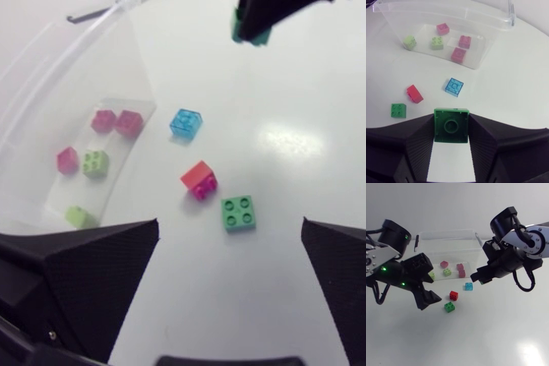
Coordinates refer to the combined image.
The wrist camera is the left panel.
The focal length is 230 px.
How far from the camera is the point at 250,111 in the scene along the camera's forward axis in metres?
0.294

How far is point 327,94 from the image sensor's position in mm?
268

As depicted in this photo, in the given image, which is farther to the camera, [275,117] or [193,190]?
[275,117]

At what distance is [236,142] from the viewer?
0.280 metres

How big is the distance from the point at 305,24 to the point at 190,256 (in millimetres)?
496

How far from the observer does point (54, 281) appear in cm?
4.6

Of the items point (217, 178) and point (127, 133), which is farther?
point (127, 133)

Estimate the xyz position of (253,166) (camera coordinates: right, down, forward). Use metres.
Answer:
(0.083, -0.019, 0.261)

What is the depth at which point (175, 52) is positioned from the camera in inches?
15.80

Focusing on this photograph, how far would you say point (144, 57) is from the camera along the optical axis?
1.385 feet

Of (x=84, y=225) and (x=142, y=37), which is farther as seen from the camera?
(x=142, y=37)

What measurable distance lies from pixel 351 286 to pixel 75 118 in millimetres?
244

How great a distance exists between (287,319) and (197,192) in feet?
0.538

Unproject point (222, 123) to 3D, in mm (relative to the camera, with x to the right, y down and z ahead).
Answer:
(51, -80, 299)

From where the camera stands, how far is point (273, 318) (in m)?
0.191

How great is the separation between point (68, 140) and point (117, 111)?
0.081 m

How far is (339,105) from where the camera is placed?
25.7 cm

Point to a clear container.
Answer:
(26, 107)
